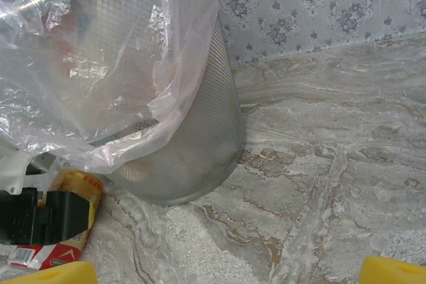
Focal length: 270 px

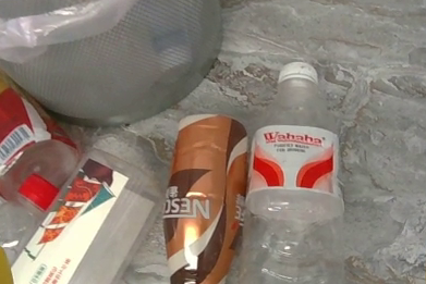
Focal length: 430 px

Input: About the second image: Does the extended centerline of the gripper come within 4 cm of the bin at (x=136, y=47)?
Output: nope
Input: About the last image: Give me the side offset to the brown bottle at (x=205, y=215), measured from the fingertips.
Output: left by 0.7 cm
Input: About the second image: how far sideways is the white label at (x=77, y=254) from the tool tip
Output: left by 8.6 cm
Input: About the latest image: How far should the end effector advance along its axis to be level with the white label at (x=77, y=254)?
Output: 13.0 cm
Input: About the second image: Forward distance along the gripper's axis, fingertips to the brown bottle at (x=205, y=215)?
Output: 14.9 cm
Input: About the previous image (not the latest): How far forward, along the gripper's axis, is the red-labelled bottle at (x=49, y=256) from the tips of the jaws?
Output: 19.3 cm
